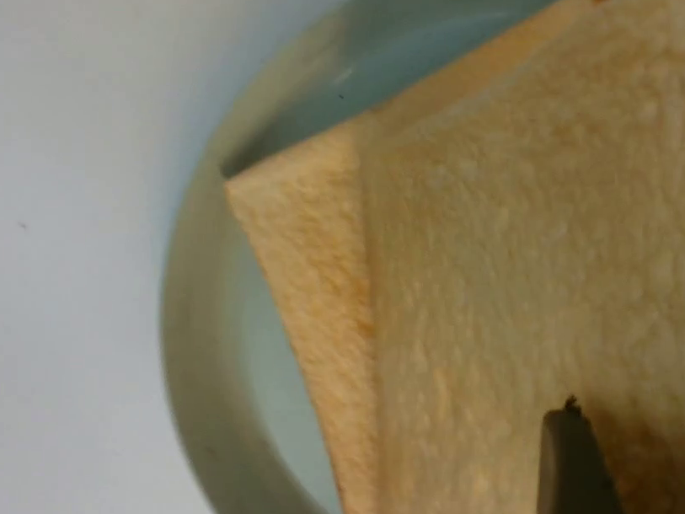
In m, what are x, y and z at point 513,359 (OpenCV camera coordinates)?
(0.032, 0.019, 0.140)

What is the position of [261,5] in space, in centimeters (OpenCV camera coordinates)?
(-2.5, -8.0, 24.8)

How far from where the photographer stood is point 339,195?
20.8 cm

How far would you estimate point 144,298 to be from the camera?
251 mm

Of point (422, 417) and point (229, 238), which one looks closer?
point (422, 417)

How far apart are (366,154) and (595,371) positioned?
3.97 inches

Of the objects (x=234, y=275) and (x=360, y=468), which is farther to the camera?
(x=234, y=275)

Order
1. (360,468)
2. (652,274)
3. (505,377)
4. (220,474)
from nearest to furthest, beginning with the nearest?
(652,274)
(505,377)
(360,468)
(220,474)

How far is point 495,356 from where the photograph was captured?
0.15m

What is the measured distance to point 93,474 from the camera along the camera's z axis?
25.1 centimetres

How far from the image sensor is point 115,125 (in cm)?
26.1

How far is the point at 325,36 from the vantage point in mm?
234

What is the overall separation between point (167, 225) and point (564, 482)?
18.5 cm

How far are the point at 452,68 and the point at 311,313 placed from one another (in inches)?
2.98

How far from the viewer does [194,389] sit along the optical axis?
23.1 centimetres

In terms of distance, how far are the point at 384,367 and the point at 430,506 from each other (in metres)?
0.04

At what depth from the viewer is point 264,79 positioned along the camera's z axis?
9.07 inches

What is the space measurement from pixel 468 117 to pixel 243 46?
4.58 inches

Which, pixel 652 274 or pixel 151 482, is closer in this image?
pixel 652 274

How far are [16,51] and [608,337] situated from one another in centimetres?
24.1

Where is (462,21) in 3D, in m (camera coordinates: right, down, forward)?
(0.034, -0.068, 0.221)

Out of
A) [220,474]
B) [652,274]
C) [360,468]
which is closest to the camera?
[652,274]

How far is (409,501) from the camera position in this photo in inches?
7.18
